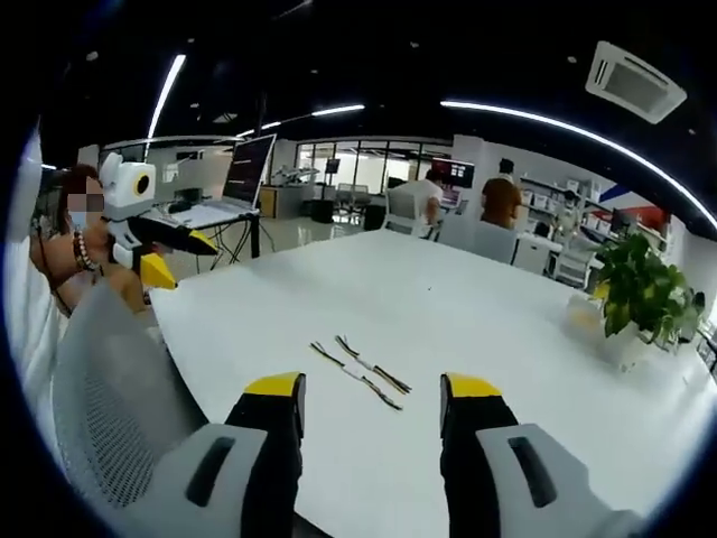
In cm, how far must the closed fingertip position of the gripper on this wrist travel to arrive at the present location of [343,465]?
16.6

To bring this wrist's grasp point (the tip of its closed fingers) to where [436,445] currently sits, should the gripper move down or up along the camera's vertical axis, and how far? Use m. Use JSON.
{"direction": "down", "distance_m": 0.152}

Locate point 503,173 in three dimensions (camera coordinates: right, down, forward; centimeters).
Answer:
(146.6, -107.4, 208.7)

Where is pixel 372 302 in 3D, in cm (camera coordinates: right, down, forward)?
(1.2, 6.7, 54.0)

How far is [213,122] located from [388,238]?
5.96 meters

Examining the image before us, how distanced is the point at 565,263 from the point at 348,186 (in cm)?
480.9

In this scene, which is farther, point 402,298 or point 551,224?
point 551,224

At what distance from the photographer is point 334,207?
5299 mm

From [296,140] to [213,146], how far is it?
2.35 meters

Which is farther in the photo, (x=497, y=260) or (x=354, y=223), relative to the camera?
(x=354, y=223)

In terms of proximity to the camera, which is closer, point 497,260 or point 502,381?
point 502,381

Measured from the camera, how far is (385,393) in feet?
0.98

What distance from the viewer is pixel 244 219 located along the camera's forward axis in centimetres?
61.7

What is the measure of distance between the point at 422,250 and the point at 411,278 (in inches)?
14.16

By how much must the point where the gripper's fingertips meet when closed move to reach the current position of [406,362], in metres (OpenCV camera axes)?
(0.052, 0.091, 0.236)

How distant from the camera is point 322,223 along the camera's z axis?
4881 millimetres

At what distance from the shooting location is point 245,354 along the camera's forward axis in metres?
0.32

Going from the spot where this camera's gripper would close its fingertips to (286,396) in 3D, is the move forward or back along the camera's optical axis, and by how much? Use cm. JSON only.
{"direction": "back", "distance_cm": 4.6}

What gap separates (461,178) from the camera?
295.6 cm

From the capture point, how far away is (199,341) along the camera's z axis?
32.0 cm

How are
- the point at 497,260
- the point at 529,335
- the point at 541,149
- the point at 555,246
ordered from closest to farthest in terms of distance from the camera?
the point at 529,335 → the point at 497,260 → the point at 555,246 → the point at 541,149

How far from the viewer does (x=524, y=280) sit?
2.738 ft

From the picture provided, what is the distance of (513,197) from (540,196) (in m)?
2.97

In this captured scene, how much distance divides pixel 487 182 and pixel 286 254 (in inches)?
92.08

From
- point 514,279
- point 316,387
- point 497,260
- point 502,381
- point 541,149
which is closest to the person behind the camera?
point 316,387

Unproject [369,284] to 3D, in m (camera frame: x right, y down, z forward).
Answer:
(0.005, 0.030, 0.628)

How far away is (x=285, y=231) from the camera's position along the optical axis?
401.6 centimetres
